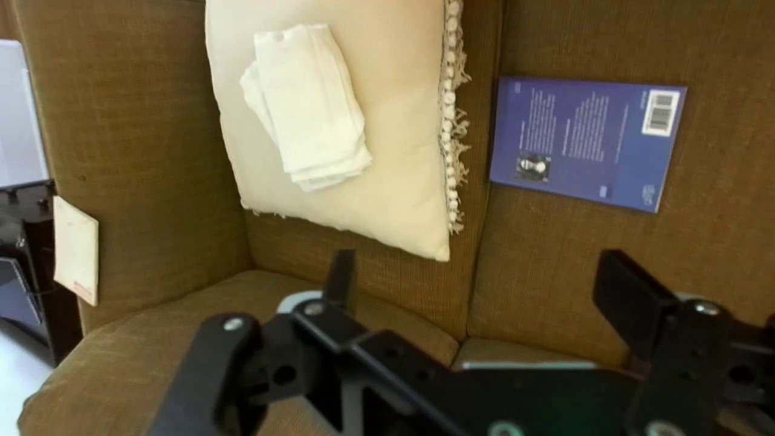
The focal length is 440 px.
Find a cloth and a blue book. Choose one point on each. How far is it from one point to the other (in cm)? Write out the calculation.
Cloth: at (297, 86), depth ≈ 56.2 cm
Blue book: at (585, 132), depth ≈ 59.8 cm
Offset in the image plane ≈ 38.3 cm
Depth offset = 59.8 - 56.2 = 3.6 cm
Distance = sqrt(offset in the image plane^2 + depth offset^2) = sqrt(38.3^2 + 3.6^2) = 38.5 cm
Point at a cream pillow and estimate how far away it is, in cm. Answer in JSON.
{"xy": [394, 204], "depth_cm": 65.7}
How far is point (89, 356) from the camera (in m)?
0.736
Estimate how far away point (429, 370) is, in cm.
8.7
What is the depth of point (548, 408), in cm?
8.5
